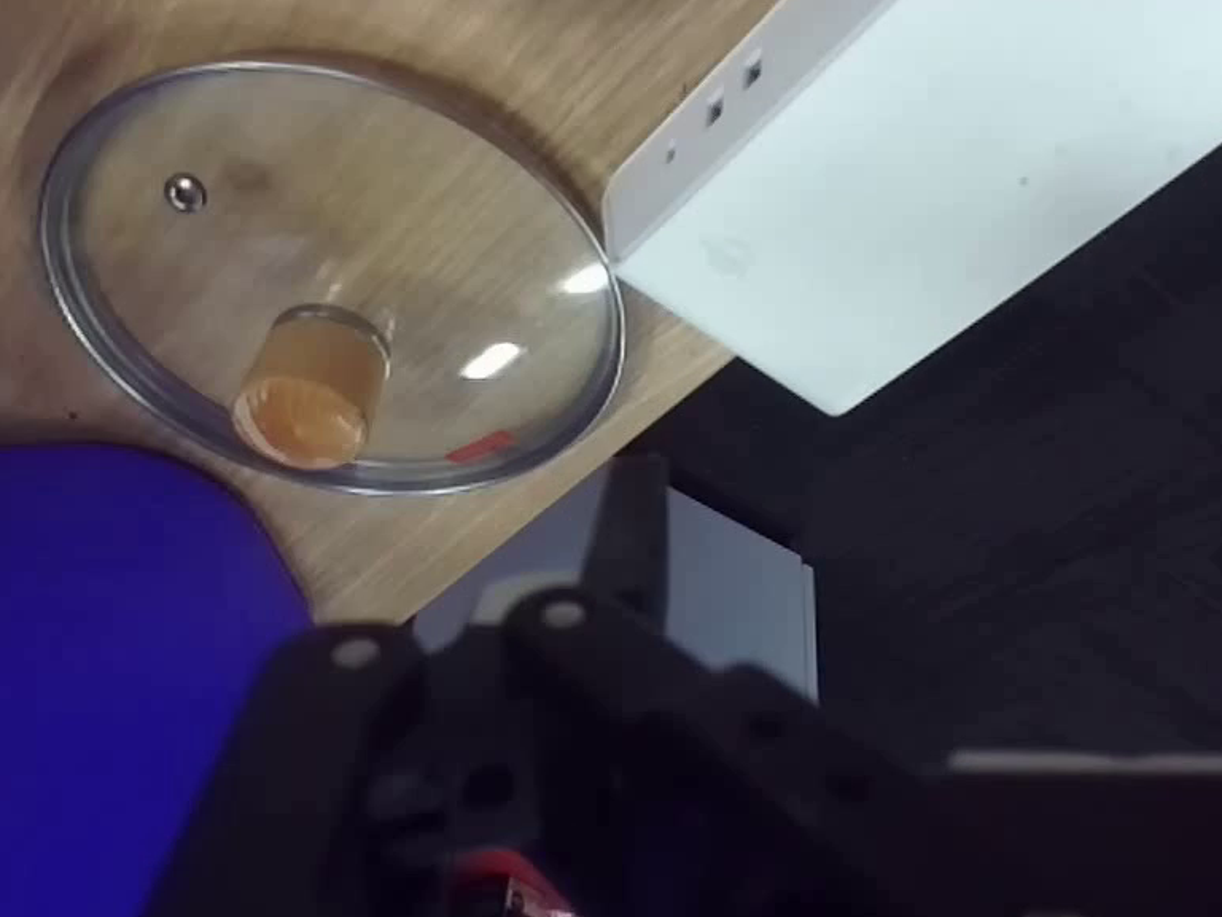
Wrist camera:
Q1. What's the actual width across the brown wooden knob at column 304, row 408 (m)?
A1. Around 0.035 m.

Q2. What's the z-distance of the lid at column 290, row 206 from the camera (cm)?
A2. Around 33.2 cm.

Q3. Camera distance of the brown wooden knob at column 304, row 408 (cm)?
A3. Around 30.6 cm.

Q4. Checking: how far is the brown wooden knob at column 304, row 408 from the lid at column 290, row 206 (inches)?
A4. Around 2.5 in.

